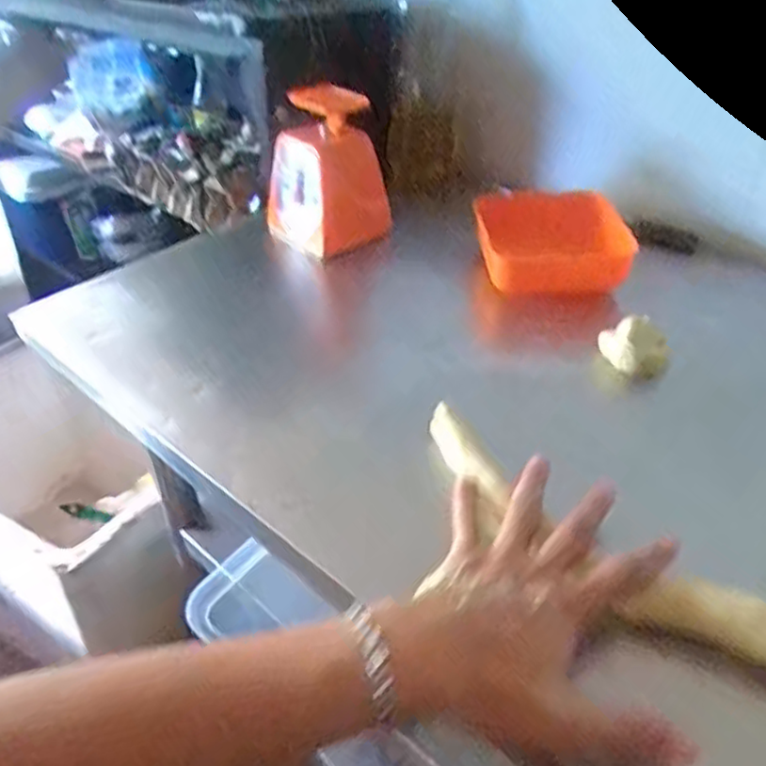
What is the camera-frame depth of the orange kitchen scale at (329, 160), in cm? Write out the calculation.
Edges: (329, 82), (329, 259)
Actual size across the line of sight ≈ 20.5 cm
Size in pixels = 259 − 82 = 177 px
Focal length ≈ 690 px
Distance from the camera = focal length × actual size ÷ size in pixels = 690 × 20.5 ÷ 177 = 79.9 cm
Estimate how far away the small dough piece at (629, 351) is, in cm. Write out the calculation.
Edges: (597, 347), (668, 347)
Actual size across the line of sight ≈ 6.3 cm
Size in pixels = 668 − 597 = 71 px
Distance from the camera = focal length × actual size ÷ size in pixels = 690 × 6.3 ÷ 71 = 61.2 cm
